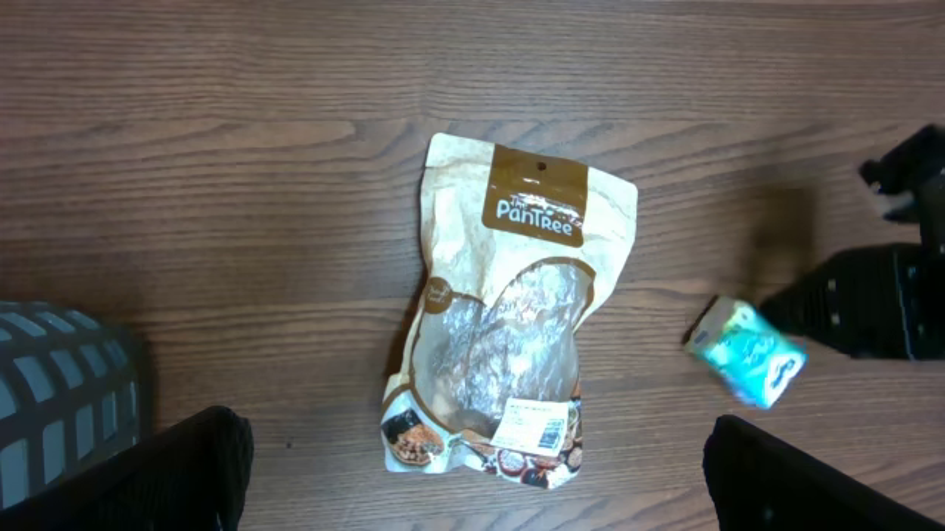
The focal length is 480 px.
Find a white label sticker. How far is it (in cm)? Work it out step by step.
Pixel: (533, 427)
Endpoints: (526, 451), (533, 402)
Size in pixels = √((533 − 526)² + (451 − 402)²) = 49 px
Physical size ≈ 3.4 cm
Depth = focal length × physical size ÷ size in pixels = 480 × 3.4 ÷ 49 = 33.3 cm
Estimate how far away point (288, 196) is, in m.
0.32
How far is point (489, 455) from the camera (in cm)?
31.2
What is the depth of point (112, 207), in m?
0.30
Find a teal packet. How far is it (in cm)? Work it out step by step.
Pixel: (733, 341)
Endpoints: (723, 376), (768, 325)
Size in pixels = √((768 − 723)² + (376 − 325)²) = 68 px
Physical size ≈ 4.8 cm
Depth = focal length × physical size ÷ size in pixels = 480 × 4.8 ÷ 68 = 33.9 cm
